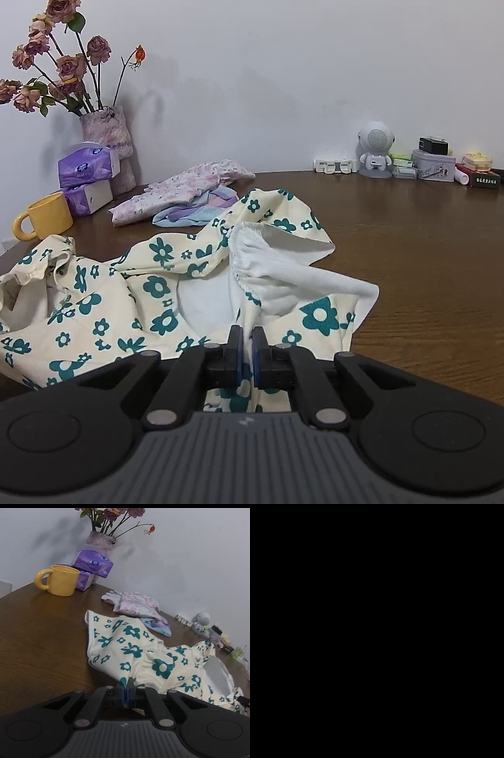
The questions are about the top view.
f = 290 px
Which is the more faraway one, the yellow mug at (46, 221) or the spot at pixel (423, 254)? Between the yellow mug at (46, 221) and the spot at pixel (423, 254), the one lying at greater depth is the yellow mug at (46, 221).
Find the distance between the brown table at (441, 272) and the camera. From the viewpoint of this photo, the brown table at (441, 272) is 28 centimeters away.
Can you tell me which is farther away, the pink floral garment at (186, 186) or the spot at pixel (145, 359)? Of the pink floral garment at (186, 186) and the spot at pixel (145, 359), the one with the larger depth is the pink floral garment at (186, 186).
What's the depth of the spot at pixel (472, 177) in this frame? The spot at pixel (472, 177) is at a depth of 54 centimeters.
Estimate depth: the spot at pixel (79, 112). The spot at pixel (79, 112) has a depth from the camera of 61 centimeters.
